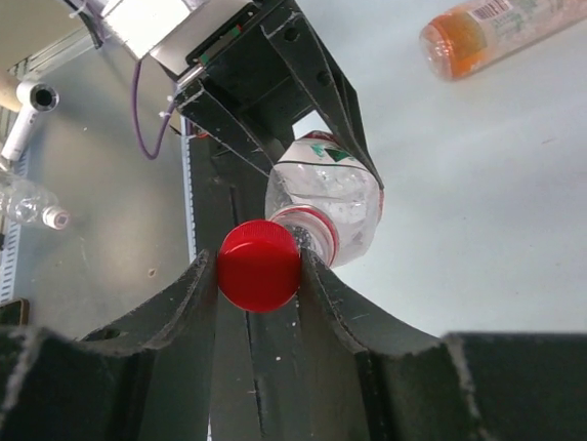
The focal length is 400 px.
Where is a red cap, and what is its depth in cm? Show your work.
Pixel: (260, 254)
Opposite edges: (258, 221), (258, 312)
Size in pixels = 312 - 221 = 91 px
Real size: about 3.1 cm
Depth = focal length * real size / size in pixels = 400 * 3.1 / 91 = 13.6 cm
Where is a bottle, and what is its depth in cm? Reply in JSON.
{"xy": [542, 0], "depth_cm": 36.2}
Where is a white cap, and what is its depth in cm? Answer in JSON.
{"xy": [55, 217], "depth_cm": 58.5}
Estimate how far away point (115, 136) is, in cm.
64.4
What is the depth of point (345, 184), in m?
0.223
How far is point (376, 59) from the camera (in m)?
0.479
